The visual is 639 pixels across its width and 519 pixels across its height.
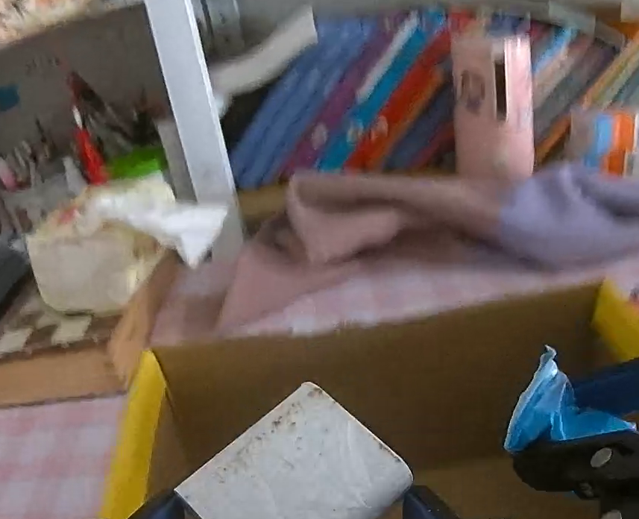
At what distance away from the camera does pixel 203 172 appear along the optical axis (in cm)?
55.2

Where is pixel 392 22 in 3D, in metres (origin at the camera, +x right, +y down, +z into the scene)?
(0.080, -0.261, 0.567)

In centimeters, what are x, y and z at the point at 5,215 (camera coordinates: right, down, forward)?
(-45.5, -8.3, 72.4)

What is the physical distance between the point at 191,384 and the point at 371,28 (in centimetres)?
45.4

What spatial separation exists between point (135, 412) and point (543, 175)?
422 millimetres

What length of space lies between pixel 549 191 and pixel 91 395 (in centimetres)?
43.6

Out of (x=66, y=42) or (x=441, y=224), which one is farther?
(x=66, y=42)

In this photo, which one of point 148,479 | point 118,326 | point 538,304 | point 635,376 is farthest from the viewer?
point 118,326

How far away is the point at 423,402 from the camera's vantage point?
27.6 centimetres

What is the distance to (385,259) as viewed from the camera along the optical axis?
0.539m

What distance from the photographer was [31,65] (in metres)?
0.768

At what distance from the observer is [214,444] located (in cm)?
28.3

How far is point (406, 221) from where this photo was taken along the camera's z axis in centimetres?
50.1

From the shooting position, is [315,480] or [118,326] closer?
[315,480]

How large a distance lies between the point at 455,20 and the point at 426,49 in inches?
1.91

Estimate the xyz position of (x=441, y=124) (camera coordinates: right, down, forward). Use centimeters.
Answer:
(13.6, -15.4, 60.3)

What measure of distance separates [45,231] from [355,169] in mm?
352

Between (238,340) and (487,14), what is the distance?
0.492 metres

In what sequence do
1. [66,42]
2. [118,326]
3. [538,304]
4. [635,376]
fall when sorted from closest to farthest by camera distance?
[635,376] < [538,304] < [118,326] < [66,42]

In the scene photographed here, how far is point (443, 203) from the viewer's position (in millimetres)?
487

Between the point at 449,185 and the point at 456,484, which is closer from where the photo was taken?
the point at 456,484

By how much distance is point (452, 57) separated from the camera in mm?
529

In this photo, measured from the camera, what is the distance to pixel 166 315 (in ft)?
1.647
